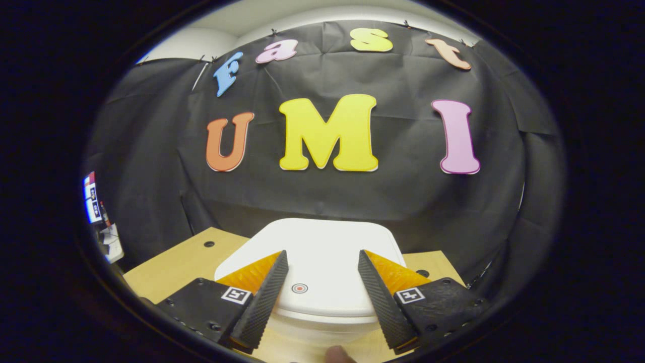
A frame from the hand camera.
> Quick one: depth of the spot at column 338, row 295?
Estimated at 10.9 centimetres.
> Tell me the distance between the spot at column 452, row 204 and the spot at column 240, row 177.
Straight line: 86.1 centimetres.
> I need to know which is nearer the camera, the spot at column 240, row 177 or the spot at column 452, row 204.
Going with the spot at column 452, row 204.
